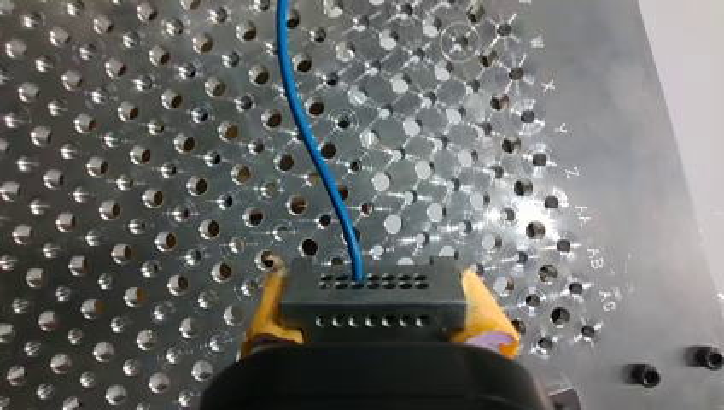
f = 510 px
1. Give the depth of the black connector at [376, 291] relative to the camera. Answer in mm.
around 112 mm
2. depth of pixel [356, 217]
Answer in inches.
around 9.1 in
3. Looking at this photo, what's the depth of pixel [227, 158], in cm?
around 23.0 cm
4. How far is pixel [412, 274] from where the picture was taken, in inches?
around 4.6 in
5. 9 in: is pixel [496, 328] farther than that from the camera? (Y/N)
N
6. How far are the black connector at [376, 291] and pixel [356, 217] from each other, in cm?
around 12.0 cm
